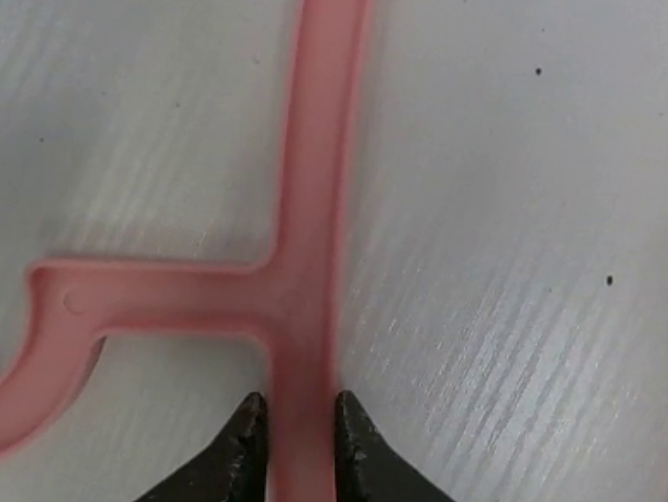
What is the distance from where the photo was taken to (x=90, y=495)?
0.148m

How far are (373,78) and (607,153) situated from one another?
0.052 m

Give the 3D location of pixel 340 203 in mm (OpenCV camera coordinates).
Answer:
(1, -10, 145)

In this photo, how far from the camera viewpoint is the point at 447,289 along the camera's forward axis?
0.147 meters

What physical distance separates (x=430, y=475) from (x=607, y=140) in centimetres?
8.2

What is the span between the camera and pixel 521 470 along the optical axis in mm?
149

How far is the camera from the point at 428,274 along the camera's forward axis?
0.480 ft

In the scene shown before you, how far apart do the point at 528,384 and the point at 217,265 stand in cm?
7.3

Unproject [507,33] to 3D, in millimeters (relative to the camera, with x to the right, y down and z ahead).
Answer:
(36, -44, 144)

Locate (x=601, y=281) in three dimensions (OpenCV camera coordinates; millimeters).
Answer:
(58, 7, 147)

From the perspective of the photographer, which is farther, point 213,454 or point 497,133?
point 497,133

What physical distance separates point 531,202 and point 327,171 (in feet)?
0.144

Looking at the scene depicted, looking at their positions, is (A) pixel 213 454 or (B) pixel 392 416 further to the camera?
(B) pixel 392 416

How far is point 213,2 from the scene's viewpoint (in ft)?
0.467

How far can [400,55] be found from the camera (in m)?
0.144

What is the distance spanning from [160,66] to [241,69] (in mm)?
17

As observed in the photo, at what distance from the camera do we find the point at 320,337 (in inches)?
5.68

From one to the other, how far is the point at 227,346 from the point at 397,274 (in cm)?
4.0

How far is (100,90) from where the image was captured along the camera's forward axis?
143 millimetres

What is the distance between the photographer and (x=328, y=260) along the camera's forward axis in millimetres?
145

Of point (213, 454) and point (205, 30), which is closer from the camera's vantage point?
point (213, 454)
